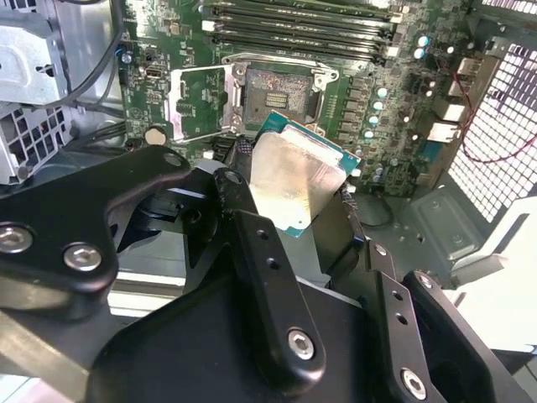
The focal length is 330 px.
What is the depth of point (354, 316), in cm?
8.6
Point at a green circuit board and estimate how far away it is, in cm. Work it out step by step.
Position in the image: (172, 35)
Edges: (123, 98), (433, 98)
Size in pixels = 433 - 123 = 310 px
Real size ~ 28.5 cm
Depth = focal length * real size / size in pixels = 330 * 28.5 / 310 = 30.3 cm
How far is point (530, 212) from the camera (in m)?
0.210
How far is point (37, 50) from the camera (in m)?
0.209
